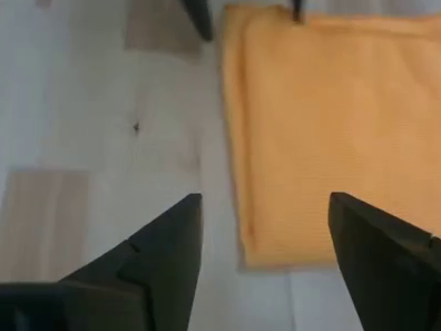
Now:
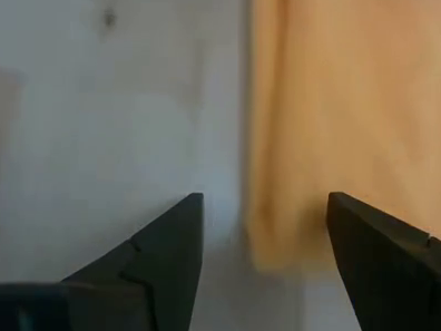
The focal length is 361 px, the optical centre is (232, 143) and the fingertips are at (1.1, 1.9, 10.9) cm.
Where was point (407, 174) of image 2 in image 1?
[355, 189]
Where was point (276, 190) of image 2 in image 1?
[256, 209]
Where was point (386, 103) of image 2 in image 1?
[330, 141]
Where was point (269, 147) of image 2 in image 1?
[247, 177]
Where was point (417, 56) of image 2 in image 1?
[349, 104]
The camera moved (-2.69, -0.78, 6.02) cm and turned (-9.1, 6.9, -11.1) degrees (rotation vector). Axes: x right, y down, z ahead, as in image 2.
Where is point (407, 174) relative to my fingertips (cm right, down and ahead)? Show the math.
Match in image 1: (355, 189)
Lens distortion: small
Without the rotation = (355, 189) rotated by (9.1, -6.9, 11.1) degrees = (302, 149)
Shift in x = 302 - 407 = -105 px
Pixels from centre = 302 - 232 = 70 px
Depth = (focal length * move right - pixels from centre * move ahead) / shift = (361 * (-2.69) - 70 * 6.02) / (-105) = (-971.09 - 421.4) / (-105) = -1392.49 / (-105) = 13.3 cm
Right of the camera = (x - centre x) * depth / focal length = (407 - 232) * 13.3 / 361 = 6.4 cm
Down from the camera = (y - centre y) * depth / focal length = (174 - 143) * 13.3 / 361 = 1.1 cm
From the fingertips = (right, down, depth) - fingertips = (6.4, 1.1, 13.3) - (1.1, 1.9, 10.9) = (5.3, -0.8, 2.4) cm
Between the fingers? no
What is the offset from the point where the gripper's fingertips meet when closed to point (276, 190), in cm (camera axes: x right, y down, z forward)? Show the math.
Match in image 1: (256, 209)
Lens distortion: small
Without the rotation = (256, 209) rotated by (9.1, -6.9, 11.1) degrees = (205, 150)
Shift in x = 205 - 276 = -71 px
Pixels from centre = 205 - 232 = -27 px
Depth = (focal length * move right - pixels from centre * move ahead) / shift = (361 * (-2.69) - (-27) * 6.02) / (-71) = (-971.09 - (-162.54)) / (-71) = -808.55 / (-71) = 11.4 cm
Right of the camera = (x - centre x) * depth / focal length = (276 - 232) * 11.4 / 361 = 1.4 cm
Down from the camera = (y - centre y) * depth / focal length = (190 - 143) * 11.4 / 361 = 1.5 cm
From the fingertips = (right, down, depth) - fingertips = (1.4, 1.5, 11.4) - (1.1, 1.9, 10.9) = (0.3, -0.4, 0.5) cm
Between the fingers? maybe
